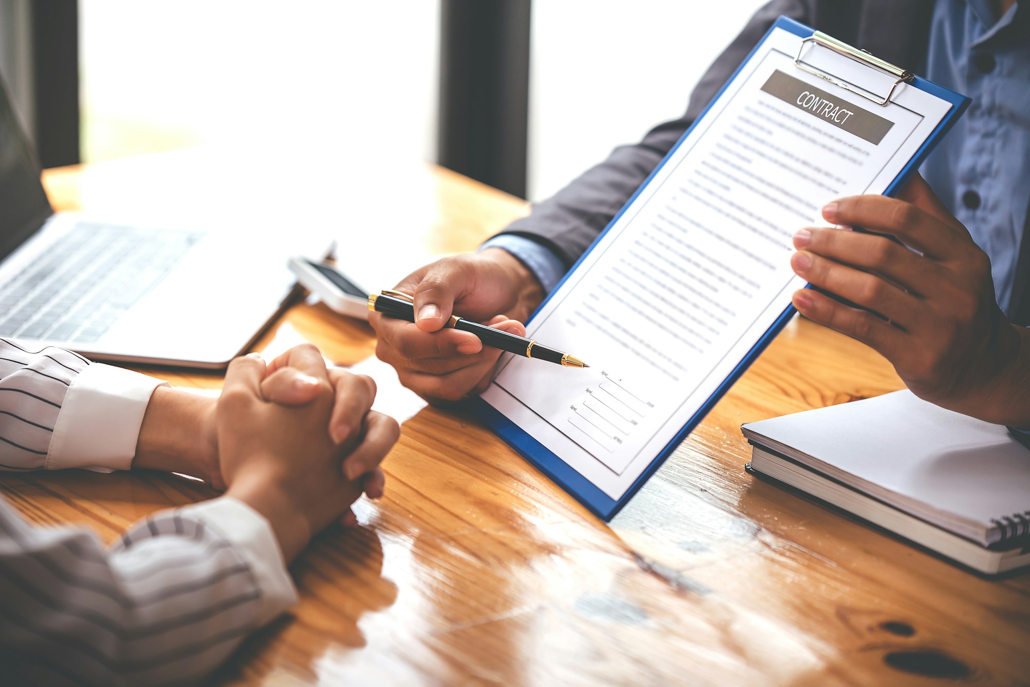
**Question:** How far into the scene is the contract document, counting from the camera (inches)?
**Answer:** It's 23 inches away.

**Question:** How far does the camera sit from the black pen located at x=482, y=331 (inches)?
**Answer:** Looks like 24 inches.

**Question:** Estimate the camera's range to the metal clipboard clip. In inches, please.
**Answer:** The camera is 23 inches from the metal clipboard clip.

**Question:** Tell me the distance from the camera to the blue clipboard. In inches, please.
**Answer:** Around 22 inches.

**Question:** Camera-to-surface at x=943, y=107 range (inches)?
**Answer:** Maybe 21 inches.

